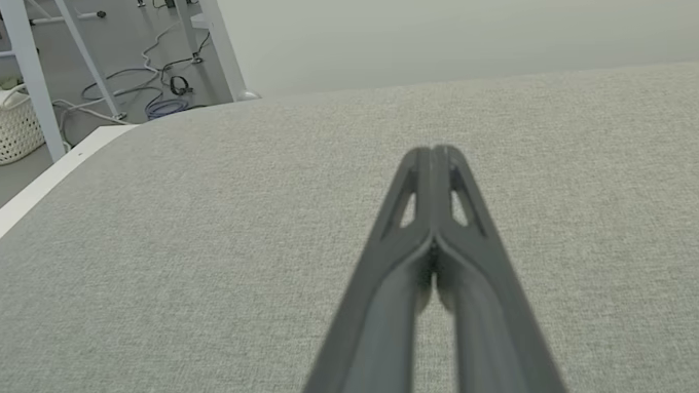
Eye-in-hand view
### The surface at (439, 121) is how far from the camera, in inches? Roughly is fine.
approx. 16 in

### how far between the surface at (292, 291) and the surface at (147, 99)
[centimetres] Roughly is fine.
approx. 149 cm

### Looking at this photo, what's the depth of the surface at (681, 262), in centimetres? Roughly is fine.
approx. 25 cm

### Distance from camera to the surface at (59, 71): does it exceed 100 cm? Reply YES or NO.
YES

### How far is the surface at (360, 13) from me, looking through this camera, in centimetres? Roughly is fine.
approx. 71 cm

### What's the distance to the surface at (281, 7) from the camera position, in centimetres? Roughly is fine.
approx. 74 cm

